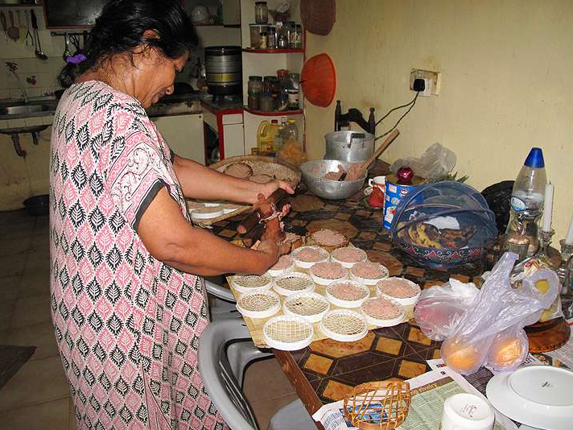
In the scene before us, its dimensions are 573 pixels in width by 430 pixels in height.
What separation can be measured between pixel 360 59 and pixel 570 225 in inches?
71.9

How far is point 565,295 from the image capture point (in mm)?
1213

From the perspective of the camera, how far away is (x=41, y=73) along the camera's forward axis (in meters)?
4.46

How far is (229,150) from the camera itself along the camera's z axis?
3844 millimetres

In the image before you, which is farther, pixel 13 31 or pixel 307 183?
pixel 13 31

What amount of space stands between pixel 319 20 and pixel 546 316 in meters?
2.67

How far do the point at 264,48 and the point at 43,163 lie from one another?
2.73 meters

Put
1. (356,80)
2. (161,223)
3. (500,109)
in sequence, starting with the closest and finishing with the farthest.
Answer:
1. (161,223)
2. (500,109)
3. (356,80)

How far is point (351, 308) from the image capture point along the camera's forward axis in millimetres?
1216

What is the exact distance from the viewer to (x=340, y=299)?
1215mm

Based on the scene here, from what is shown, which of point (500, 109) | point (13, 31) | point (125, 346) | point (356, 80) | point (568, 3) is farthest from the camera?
point (13, 31)

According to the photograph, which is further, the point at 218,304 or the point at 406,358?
the point at 218,304

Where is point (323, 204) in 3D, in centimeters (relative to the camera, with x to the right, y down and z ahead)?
(18, -5, 197)

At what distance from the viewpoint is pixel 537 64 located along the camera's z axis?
4.91 ft

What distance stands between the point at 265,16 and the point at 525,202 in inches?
113

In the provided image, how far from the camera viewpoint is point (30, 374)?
2.28 meters

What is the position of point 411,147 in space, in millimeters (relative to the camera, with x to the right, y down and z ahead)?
(705, -378, 2303)

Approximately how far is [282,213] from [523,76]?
1059 mm

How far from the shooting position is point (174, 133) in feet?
14.0

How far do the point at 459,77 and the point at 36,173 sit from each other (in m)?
4.31

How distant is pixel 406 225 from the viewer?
1.38 metres

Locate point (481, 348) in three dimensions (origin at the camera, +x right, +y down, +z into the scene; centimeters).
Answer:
(45, 31, 94)

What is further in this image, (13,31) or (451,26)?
(13,31)
